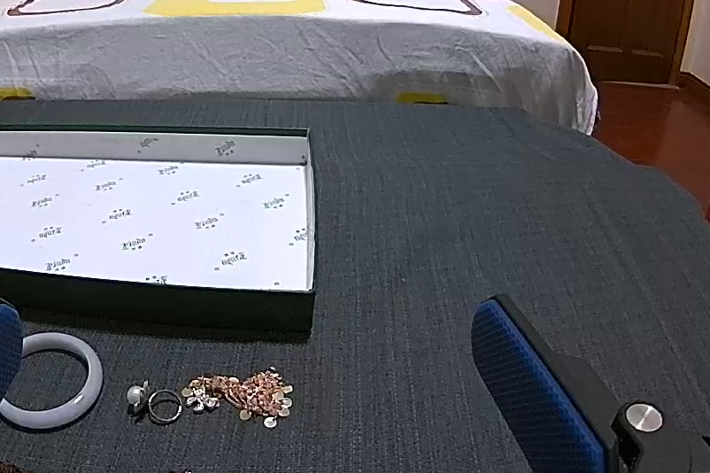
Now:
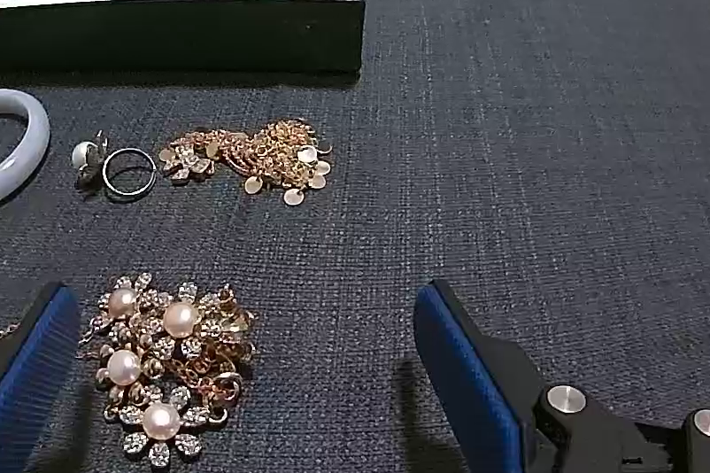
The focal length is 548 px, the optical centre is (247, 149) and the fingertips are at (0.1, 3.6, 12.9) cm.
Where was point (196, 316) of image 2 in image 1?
out of view
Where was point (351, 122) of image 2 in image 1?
[305, 369]
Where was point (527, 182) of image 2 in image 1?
[418, 405]
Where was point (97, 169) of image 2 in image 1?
[145, 404]
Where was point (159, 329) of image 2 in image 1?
out of view
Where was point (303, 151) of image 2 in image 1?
[275, 393]
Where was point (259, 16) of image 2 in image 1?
[242, 300]
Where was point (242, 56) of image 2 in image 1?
[231, 321]
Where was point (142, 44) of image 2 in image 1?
[161, 310]
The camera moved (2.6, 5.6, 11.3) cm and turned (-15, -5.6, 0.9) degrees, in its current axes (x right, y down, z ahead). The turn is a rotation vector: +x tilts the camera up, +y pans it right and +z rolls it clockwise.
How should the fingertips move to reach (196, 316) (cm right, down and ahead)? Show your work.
In image 1: out of view, so can't triangulate
Depth by eye ≈ 13.4 cm
Right of the camera = (x - centre x) · depth / focal length = (196 - 247) · 13.4 / 548 = -1.2 cm
Down from the camera = (y - centre y) · depth / focal length = (316 - 149) · 13.4 / 548 = 4.1 cm
Offset = (right, down, depth) - fingertips = (-1.2, 4.1, 13.4) - (0.1, 3.6, 12.9) = (-1.3, 0.5, 0.5) cm
Would closing now pinch that exact spot? yes
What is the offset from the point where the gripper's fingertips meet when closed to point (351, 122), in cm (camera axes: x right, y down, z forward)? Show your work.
In image 1: (305, 369)
Lens distortion: too large to triangulate
Depth by eye ≈ 20.3 cm
Right of the camera = (x - centre x) · depth / focal length = (351 - 247) · 20.3 / 548 = 3.9 cm
Down from the camera = (y - centre y) · depth / focal length = (122 - 149) · 20.3 / 548 = -1.0 cm
Offset = (right, down, depth) - fingertips = (3.9, -1.0, 20.3) - (0.1, 3.6, 12.9) = (3.8, -4.6, 7.4) cm
Would closing now pinch that exact spot? no
